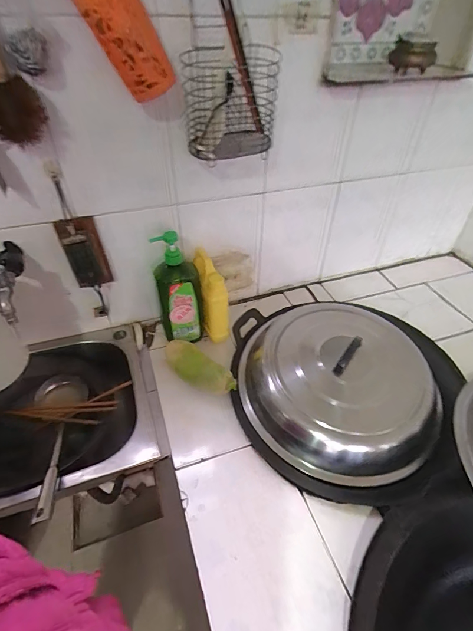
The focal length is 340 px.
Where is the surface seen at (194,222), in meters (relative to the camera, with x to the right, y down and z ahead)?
(-0.093, -0.208, 0.767)

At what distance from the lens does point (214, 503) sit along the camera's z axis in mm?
588

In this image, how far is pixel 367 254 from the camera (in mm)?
1039

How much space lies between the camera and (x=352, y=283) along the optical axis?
104.4 centimetres

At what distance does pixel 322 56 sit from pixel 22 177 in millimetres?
580

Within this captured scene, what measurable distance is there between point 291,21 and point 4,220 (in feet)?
2.062

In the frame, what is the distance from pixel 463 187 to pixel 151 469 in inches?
57.64

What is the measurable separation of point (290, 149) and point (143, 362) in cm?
58.6

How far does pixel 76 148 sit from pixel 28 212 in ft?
0.487

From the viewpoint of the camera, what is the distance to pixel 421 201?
97.9 cm

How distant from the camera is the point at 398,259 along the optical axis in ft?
3.650

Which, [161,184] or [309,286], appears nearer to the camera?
[161,184]

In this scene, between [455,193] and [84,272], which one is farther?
[455,193]

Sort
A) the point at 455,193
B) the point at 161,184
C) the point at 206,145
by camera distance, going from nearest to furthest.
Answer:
the point at 206,145, the point at 161,184, the point at 455,193

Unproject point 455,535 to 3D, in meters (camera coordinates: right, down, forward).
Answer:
(0.356, 0.357, 0.559)

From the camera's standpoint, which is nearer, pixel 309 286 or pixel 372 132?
pixel 372 132

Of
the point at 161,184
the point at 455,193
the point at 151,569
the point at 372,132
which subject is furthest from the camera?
the point at 151,569

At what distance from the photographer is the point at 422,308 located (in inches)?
37.20

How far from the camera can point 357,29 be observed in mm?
799

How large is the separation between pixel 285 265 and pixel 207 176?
1.254ft

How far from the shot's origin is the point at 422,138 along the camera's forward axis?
843mm

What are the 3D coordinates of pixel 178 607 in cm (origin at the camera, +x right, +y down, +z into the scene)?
(-17.9, 90.9, 107.0)

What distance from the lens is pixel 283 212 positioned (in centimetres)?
84.2
